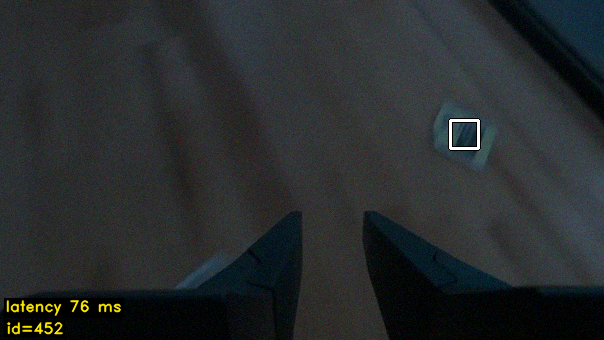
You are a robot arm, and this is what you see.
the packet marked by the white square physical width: 58 mm
